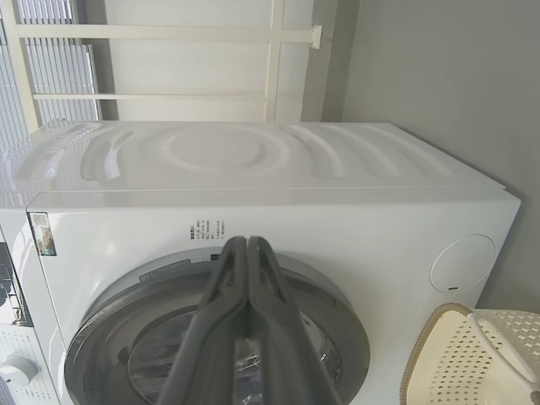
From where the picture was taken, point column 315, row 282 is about 18 inches away.
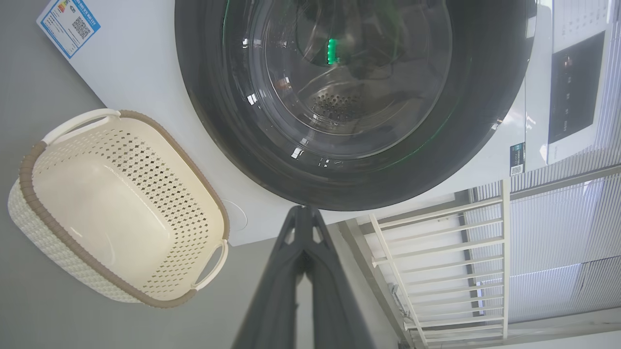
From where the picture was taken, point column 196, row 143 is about 17 inches away.
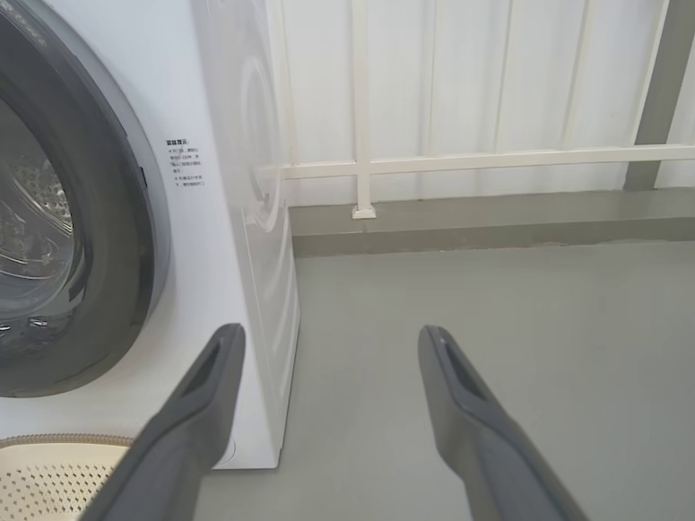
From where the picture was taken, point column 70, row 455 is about 21 inches away.
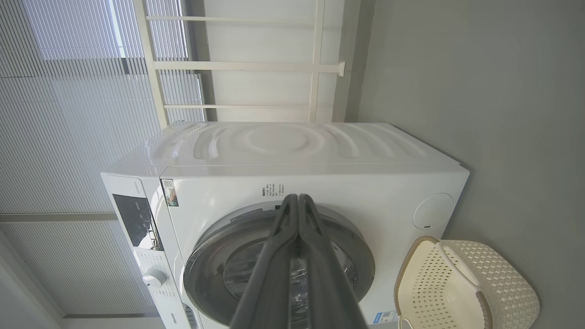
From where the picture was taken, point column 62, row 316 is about 70 inches away.
